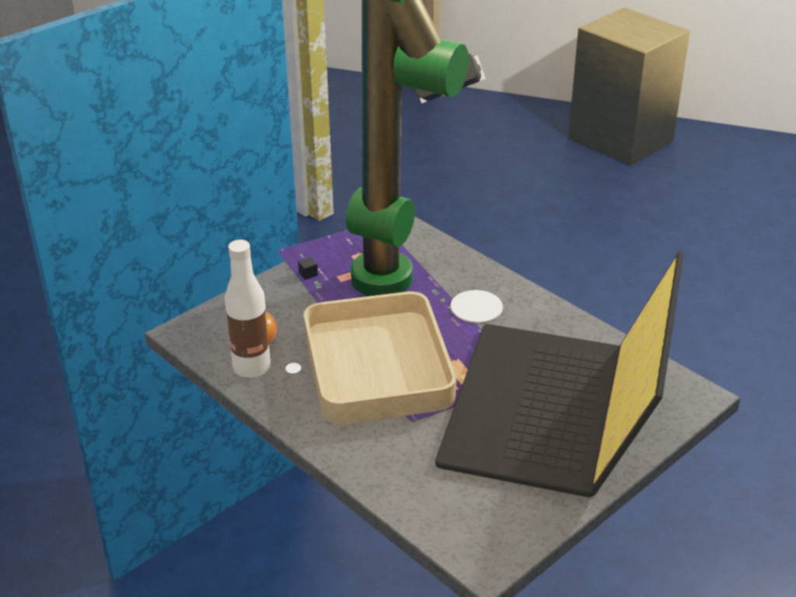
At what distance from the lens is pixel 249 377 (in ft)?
6.057

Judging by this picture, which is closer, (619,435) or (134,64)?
(619,435)

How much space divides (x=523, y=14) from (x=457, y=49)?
274.2 cm

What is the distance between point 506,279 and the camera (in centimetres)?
205.5

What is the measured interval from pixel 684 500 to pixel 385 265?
1245 millimetres

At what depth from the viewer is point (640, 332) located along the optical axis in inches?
69.71

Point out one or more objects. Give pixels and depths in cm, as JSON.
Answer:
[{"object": "bottle", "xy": [246, 315], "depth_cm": 177.4}, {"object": "tray", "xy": [378, 357], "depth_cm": 187.8}]

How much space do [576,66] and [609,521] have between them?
6.213 feet

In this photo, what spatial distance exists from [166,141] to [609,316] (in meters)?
1.658

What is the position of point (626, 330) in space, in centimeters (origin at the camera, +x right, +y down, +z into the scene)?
(66.1, 9.3, 338.4)

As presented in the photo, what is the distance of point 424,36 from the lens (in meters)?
1.751

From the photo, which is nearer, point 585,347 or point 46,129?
point 585,347

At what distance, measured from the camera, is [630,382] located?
1680 mm

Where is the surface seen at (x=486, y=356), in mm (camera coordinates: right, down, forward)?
(141, 92, 1865)

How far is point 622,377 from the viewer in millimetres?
1754

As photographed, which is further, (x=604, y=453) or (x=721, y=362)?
(x=721, y=362)

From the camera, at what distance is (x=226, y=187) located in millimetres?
2372

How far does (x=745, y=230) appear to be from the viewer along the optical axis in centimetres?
380.1
